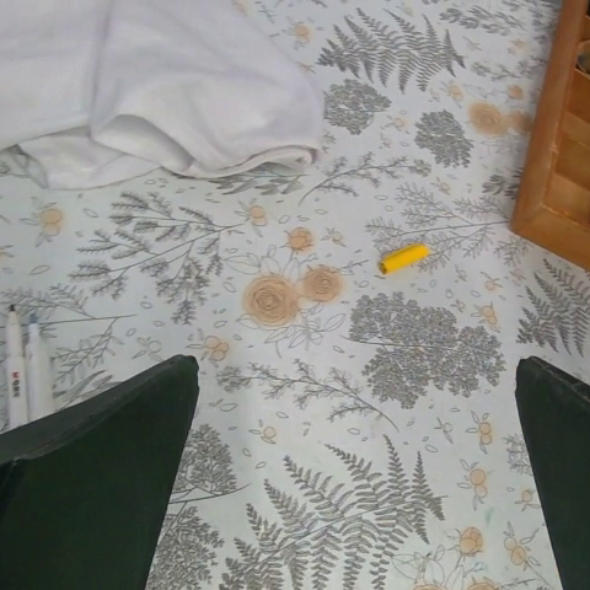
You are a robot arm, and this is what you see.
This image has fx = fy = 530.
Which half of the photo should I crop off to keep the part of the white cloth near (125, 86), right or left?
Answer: right
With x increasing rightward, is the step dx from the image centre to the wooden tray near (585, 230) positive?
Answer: yes
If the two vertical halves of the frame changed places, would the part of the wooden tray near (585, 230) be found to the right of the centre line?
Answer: no
